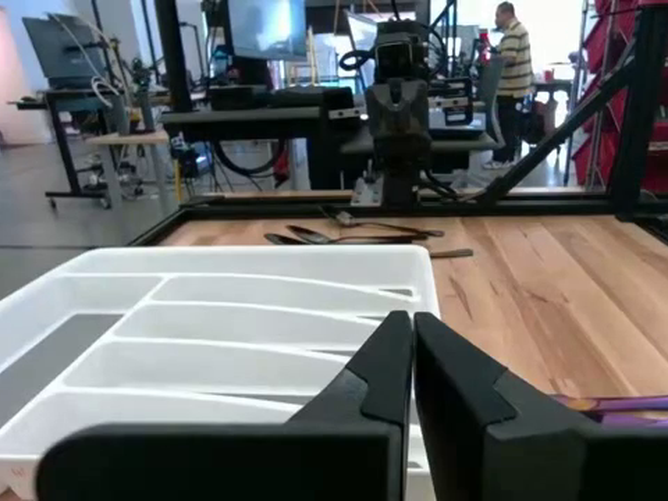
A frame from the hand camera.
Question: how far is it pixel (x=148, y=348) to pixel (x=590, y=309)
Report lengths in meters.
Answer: 0.408 m

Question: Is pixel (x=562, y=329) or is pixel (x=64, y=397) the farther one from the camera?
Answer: pixel (x=562, y=329)

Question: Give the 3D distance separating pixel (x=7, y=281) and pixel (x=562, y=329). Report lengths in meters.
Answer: 2.956 m

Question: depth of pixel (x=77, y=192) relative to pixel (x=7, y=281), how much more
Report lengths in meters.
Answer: 1.138 m

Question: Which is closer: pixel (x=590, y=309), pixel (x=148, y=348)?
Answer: pixel (x=148, y=348)

